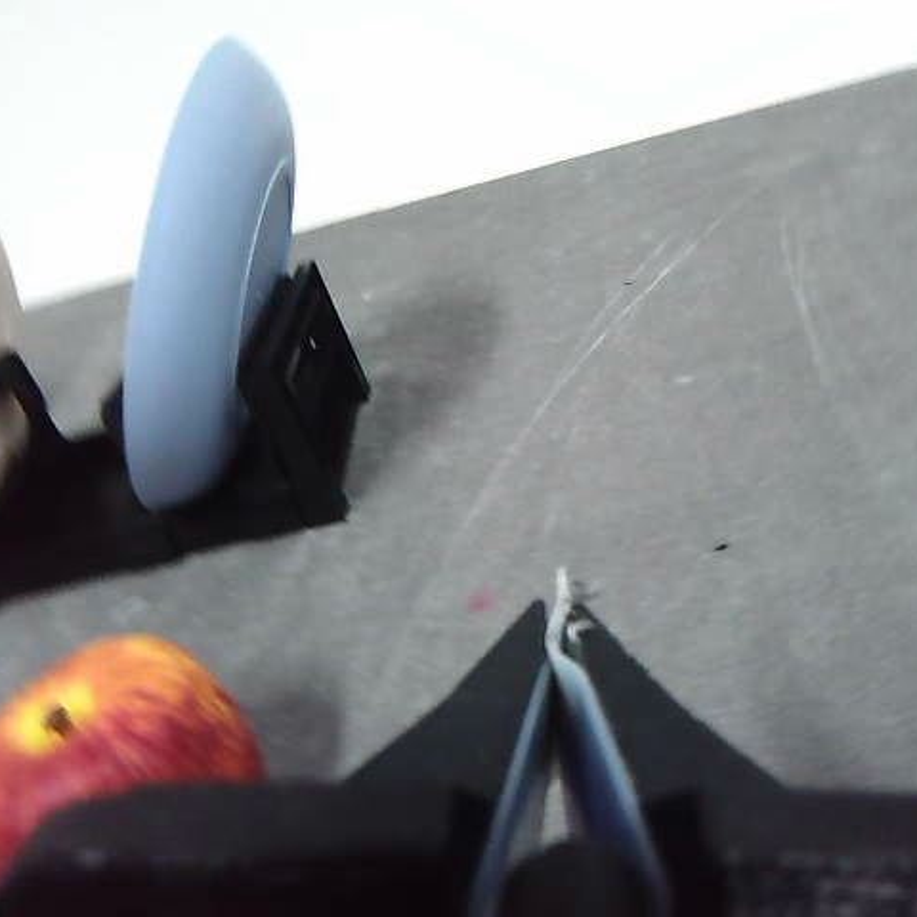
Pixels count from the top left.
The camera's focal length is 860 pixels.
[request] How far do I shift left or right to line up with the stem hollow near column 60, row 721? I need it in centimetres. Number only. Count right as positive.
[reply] -13
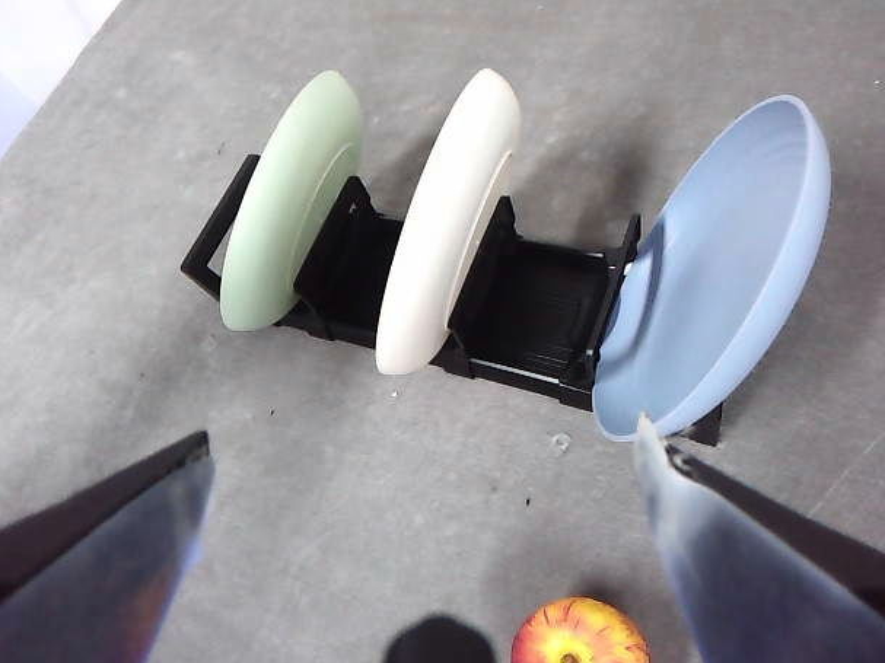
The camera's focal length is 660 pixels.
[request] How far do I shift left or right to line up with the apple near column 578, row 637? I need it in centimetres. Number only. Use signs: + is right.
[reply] 7
